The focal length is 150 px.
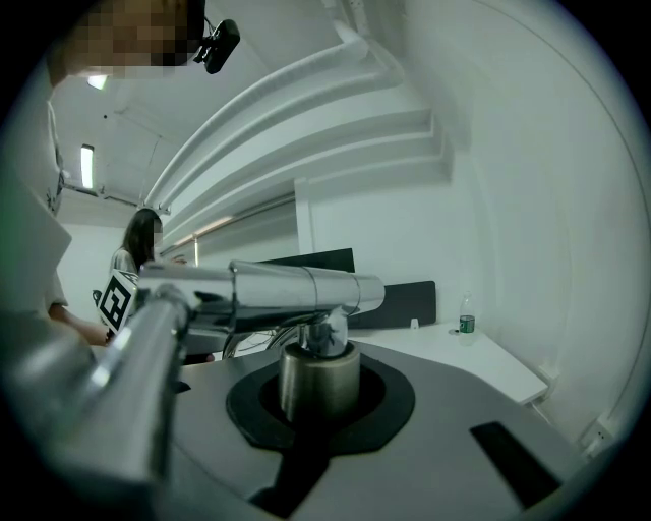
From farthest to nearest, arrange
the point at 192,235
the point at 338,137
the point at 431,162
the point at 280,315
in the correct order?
the point at 192,235 > the point at 338,137 > the point at 431,162 > the point at 280,315

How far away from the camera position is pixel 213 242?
1628 mm

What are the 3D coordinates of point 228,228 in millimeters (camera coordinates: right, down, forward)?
(-1088, -345, 1520)

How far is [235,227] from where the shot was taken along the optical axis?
1.474 meters

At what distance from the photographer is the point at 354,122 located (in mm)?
762

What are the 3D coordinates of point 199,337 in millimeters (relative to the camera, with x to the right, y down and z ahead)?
(-152, 94, 142)

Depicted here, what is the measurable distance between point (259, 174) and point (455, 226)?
1.440 meters

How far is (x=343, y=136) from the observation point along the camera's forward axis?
880mm

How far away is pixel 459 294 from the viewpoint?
67.8 centimetres

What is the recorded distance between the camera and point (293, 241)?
122.3 centimetres

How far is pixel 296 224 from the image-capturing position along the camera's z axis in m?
1.218

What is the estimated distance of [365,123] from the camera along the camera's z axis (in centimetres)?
76.7

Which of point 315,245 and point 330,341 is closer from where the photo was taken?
point 330,341

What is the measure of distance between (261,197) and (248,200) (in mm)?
130

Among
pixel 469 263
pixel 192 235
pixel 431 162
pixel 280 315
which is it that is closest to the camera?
pixel 280 315

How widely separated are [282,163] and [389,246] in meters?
0.998

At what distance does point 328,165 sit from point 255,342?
3.908ft

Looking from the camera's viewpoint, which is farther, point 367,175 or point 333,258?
point 367,175

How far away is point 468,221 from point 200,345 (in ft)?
3.525

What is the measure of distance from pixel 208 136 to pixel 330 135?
942 millimetres

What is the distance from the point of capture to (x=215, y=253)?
160.6 centimetres

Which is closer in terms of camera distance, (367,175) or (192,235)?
(367,175)

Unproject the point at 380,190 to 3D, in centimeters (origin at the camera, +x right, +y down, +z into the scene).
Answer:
(31.7, -40.2, 82.7)
